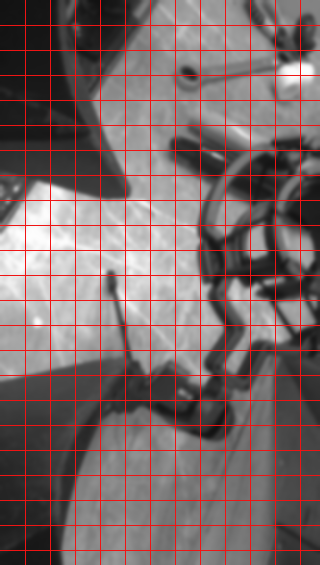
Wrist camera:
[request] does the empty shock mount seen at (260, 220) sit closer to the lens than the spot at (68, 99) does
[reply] Nope
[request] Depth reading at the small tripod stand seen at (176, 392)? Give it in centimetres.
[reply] Approximately 10.5 cm
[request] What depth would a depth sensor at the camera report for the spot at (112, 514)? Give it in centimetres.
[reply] Approximately 25.4 cm
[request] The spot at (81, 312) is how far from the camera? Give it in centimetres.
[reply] Approximately 29.0 cm
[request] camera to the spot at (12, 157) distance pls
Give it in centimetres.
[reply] Approximately 10.3 cm
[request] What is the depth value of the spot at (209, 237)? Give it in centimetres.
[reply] Approximately 11.5 cm
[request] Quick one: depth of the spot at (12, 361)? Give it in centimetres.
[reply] Approximately 26.1 cm
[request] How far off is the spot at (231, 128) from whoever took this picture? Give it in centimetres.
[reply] Approximately 37.5 cm
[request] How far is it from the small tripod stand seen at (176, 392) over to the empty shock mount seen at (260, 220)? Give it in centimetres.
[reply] Approximately 7.0 cm
